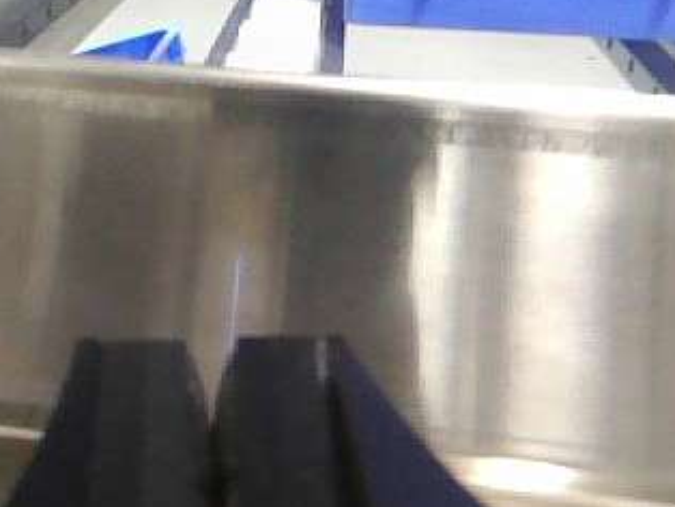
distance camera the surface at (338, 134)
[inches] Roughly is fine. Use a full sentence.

The z-distance from the camera to the surface at (338, 134) is 7 inches.

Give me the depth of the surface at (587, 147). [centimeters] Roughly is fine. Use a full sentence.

Looking through the camera, the surface at (587, 147) is about 18 centimeters away.

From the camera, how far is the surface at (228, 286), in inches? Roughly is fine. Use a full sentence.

The surface at (228, 286) is at a depth of 8 inches.

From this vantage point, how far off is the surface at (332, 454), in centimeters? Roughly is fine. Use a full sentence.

Relative to the camera, the surface at (332, 454) sits at a depth of 9 centimeters.

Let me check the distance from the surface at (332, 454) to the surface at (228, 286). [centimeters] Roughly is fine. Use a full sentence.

The surface at (332, 454) and the surface at (228, 286) sit about 10 centimeters from each other.

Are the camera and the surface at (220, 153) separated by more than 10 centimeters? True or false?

true

